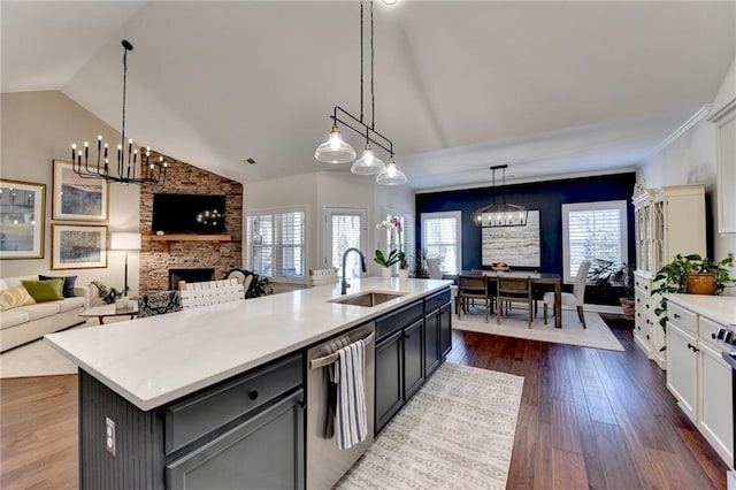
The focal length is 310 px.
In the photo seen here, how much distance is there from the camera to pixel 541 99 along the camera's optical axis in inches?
130

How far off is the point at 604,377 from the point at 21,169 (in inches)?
341

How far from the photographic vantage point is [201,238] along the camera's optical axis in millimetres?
6727

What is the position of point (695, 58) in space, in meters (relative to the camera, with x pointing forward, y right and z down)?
(2.64, 2.76, -1.57)

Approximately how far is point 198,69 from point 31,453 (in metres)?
3.99

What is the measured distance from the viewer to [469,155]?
16.2ft

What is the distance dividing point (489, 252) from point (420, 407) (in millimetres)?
5147

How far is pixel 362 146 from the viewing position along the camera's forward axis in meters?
4.73

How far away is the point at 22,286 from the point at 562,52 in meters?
7.54

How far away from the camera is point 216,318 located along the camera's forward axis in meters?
1.88

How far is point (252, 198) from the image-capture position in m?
6.77

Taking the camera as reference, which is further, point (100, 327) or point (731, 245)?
point (731, 245)

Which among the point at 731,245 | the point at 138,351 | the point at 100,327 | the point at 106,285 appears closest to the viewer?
the point at 138,351

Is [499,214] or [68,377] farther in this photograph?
[499,214]

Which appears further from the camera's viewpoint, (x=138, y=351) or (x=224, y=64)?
(x=224, y=64)

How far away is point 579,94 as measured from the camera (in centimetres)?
315

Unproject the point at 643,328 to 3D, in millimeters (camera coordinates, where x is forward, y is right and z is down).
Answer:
(3992, 3509, 1062)

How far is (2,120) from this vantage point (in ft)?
16.1

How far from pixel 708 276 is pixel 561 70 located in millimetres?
2212

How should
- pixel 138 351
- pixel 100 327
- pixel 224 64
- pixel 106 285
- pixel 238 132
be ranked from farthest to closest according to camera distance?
1. pixel 106 285
2. pixel 238 132
3. pixel 224 64
4. pixel 100 327
5. pixel 138 351

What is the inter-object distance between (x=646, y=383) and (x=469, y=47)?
3.64 m

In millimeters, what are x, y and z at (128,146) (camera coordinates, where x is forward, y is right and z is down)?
(6508, -4980, -2042)

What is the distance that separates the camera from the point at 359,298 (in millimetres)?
2910
